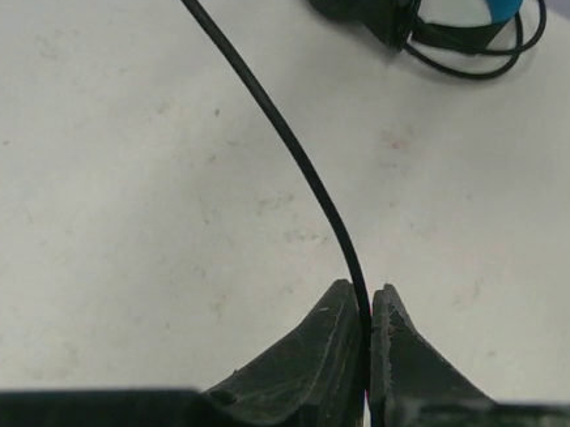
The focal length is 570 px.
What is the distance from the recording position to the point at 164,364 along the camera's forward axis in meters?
0.32

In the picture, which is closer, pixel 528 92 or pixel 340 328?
pixel 340 328

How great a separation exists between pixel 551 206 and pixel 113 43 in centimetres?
34.7

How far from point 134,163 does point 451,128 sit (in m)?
0.23

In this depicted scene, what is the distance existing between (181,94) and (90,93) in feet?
0.19

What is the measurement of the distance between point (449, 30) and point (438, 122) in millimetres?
71

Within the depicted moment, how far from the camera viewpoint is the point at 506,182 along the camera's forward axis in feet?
1.35

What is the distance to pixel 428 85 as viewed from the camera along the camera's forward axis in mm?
457

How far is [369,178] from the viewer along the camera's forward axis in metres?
0.40

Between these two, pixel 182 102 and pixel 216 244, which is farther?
pixel 182 102

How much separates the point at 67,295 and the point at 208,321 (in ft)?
0.26

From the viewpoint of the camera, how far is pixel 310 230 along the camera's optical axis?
37.3 cm

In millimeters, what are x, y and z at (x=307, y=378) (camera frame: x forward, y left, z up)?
(84, -4, -24)

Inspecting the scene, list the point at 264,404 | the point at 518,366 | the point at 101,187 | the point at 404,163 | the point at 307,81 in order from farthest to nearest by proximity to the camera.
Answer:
the point at 307,81 > the point at 404,163 > the point at 101,187 > the point at 518,366 > the point at 264,404

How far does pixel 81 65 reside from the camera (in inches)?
16.93

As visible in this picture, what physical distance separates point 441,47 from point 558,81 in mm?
124

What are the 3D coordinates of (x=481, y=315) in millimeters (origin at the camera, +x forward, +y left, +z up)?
(350, -128, -66)

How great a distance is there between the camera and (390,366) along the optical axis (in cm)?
8.6

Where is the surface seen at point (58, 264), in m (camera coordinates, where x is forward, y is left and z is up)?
(0.348, 0.126, -0.029)

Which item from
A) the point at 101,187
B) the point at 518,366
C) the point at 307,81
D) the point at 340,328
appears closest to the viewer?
the point at 340,328

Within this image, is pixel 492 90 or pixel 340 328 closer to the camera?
pixel 340 328

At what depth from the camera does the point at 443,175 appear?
1.338 feet

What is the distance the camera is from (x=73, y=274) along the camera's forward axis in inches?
13.59
